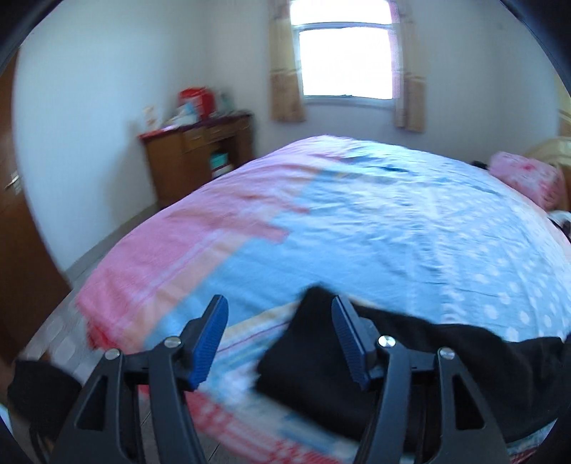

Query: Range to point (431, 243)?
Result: 34 cm or so.
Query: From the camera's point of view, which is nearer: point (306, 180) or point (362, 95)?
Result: Closer: point (306, 180)
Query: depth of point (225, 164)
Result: I'd say 213 cm.
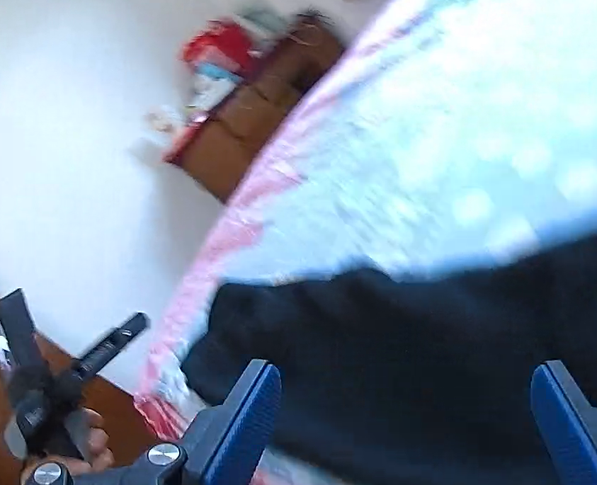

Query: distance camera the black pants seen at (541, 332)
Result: Approximately 18 cm.
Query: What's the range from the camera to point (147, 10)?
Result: That's 254 cm.
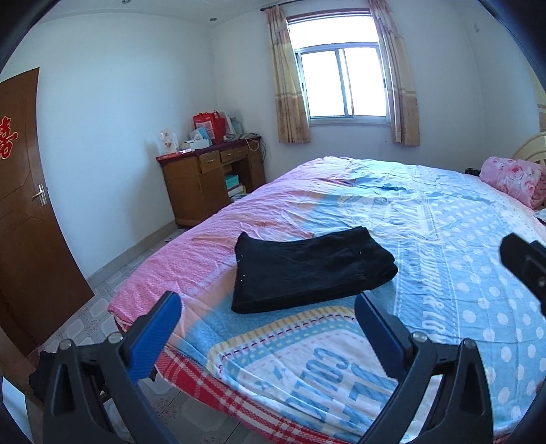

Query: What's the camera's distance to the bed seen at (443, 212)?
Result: 51 cm.
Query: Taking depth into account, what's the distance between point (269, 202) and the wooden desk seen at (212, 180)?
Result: approx 137 cm
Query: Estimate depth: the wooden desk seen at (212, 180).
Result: Around 186 cm.
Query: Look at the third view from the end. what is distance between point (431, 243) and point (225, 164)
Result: 215 cm
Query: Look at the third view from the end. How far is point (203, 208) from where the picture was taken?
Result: 44 cm, roughly.
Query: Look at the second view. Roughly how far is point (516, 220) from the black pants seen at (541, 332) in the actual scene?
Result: Just about 10 cm.
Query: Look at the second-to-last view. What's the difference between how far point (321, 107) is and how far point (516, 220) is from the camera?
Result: 57 cm.
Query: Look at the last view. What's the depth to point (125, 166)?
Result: It's 157 cm away.
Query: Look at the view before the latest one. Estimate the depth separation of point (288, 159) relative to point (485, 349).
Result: 57 cm more distance.
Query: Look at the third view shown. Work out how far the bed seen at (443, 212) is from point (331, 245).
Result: They're about 50 cm apart.
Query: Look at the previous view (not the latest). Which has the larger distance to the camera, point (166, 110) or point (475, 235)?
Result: Point (166, 110), it's more distant.
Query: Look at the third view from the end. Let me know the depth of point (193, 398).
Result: Maybe 15 cm.
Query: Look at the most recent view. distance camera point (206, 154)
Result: Looks like 175 cm.
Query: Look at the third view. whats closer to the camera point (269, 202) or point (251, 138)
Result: Point (269, 202) is closer to the camera.
